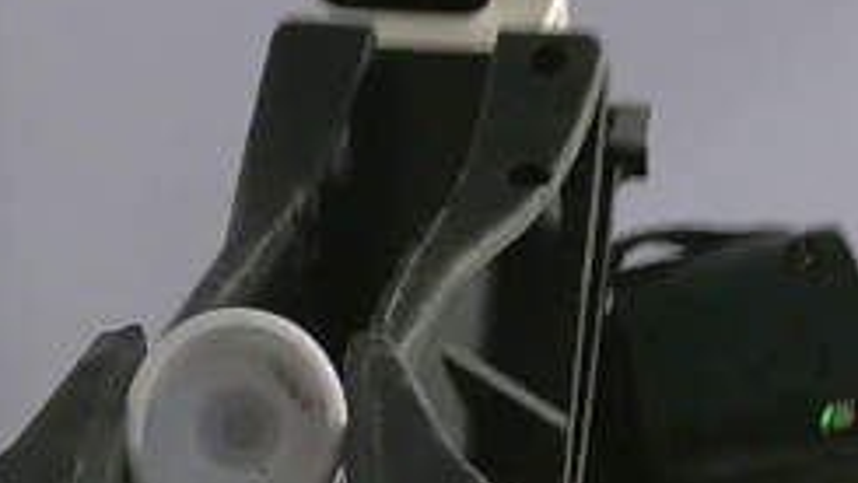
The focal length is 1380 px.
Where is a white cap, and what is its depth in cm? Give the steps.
Location: (236, 421)
Endpoints: (127, 428), (344, 428)
Apparent size = 344 − 127 = 217 px
Physical size ≈ 1.8 cm
Depth = focal length × physical size ÷ apparent size = 1380 × 1.8 ÷ 217 = 11.4 cm
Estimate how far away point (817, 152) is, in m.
0.747
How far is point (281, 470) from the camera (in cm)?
11.4
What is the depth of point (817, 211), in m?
0.752
